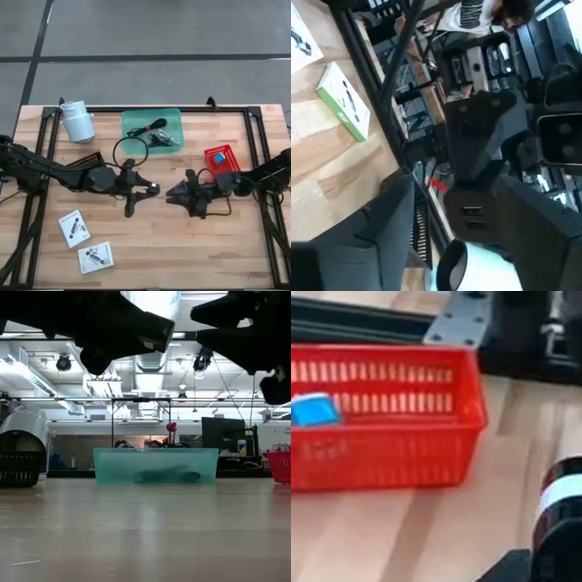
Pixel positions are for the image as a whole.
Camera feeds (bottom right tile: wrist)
* **closest to lens, the spot at x=301, y=335 or the spot at x=299, y=372:** spot at x=299, y=372
* **the spot at x=504, y=425 z distance from camera (inches):** 19.6
* **distance camera to the spot at x=491, y=343 (inches):** 22.4
* **far object the spot at x=493, y=328 vs the spot at x=319, y=399:** spot at x=493, y=328
* **the spot at x=375, y=383 observed depth (inches):** 19.5
* **point-to-point distance the spot at x=504, y=425–the spot at x=375, y=383 (inches):** 4.2
